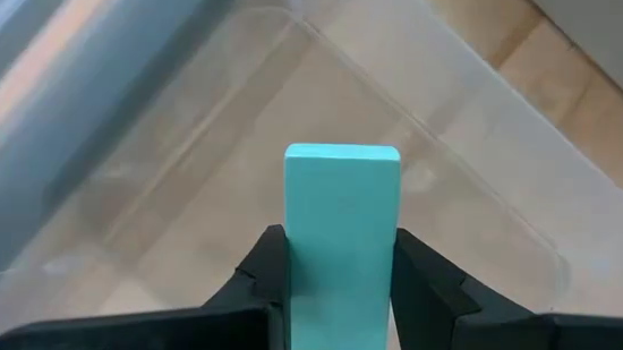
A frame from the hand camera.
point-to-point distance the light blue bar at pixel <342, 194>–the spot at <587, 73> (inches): 4.7
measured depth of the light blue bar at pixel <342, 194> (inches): 3.6
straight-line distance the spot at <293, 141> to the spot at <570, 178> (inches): 4.4
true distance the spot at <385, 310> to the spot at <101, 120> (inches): 4.5
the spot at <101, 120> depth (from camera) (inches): 5.1
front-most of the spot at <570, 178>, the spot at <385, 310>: spot at <385, 310>
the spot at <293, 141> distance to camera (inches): 5.5
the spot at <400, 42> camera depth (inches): 5.4
